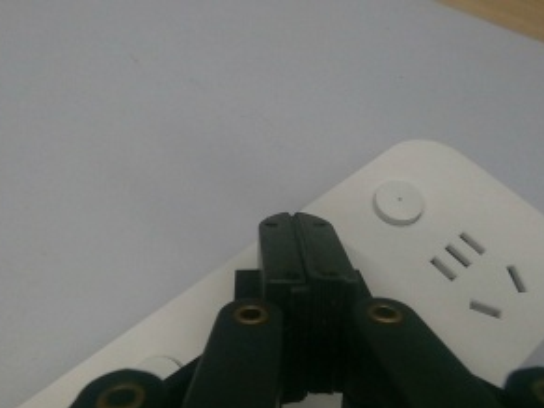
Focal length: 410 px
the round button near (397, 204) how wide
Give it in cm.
1.5 centimeters
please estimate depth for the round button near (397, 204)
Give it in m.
0.117 meters
